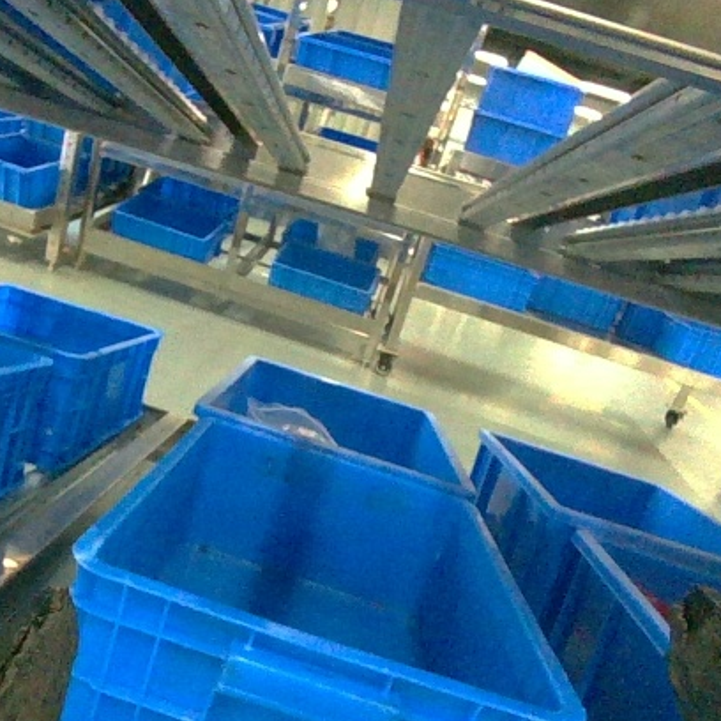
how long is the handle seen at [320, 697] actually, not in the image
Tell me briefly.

Maybe 9.9 cm.

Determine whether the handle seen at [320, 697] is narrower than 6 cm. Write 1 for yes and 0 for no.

1

